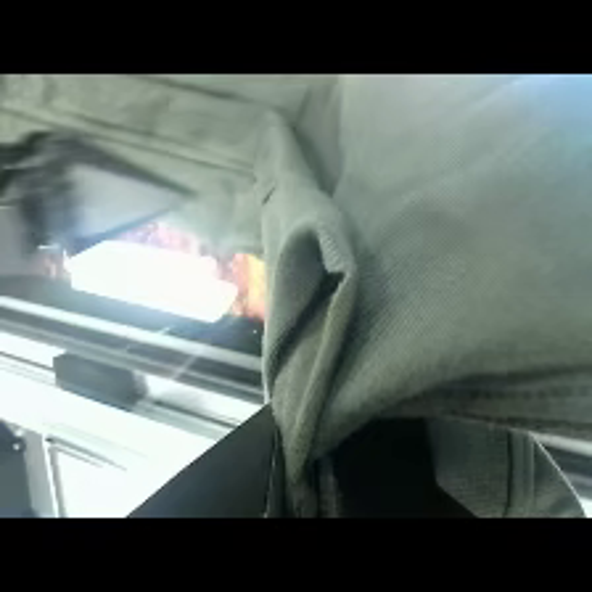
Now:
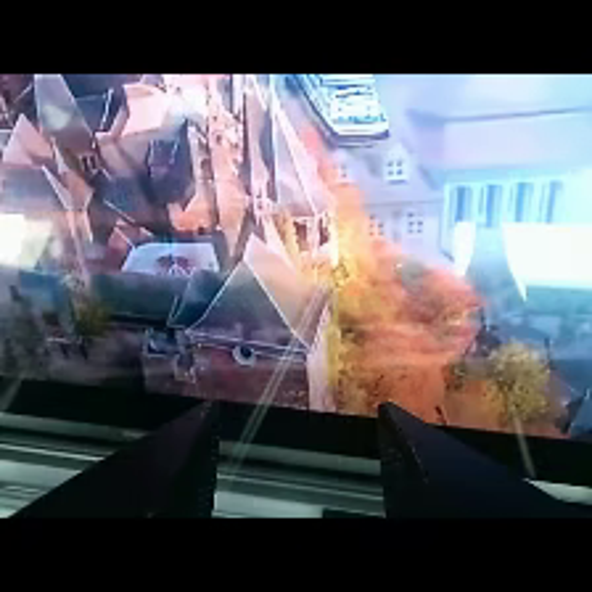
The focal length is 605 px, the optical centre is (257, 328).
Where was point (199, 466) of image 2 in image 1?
on the gripper
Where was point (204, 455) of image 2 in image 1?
on the gripper
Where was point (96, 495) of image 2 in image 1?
on the gripper
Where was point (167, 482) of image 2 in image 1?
on the gripper
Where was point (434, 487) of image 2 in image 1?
on the gripper
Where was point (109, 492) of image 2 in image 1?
on the gripper
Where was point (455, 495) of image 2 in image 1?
on the gripper
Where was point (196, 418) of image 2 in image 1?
on the gripper
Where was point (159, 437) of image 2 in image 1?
on the gripper
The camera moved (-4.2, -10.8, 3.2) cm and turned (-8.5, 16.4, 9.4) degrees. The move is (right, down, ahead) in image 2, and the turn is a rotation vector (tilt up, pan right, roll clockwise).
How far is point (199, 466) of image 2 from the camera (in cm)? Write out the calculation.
Same point in image 1: it moves with the camera, so can't triangulate
Depth ≈ 14.4 cm
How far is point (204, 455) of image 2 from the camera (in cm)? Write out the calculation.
Same point in image 1: it moves with the camera, so can't triangulate
Depth ≈ 14.7 cm
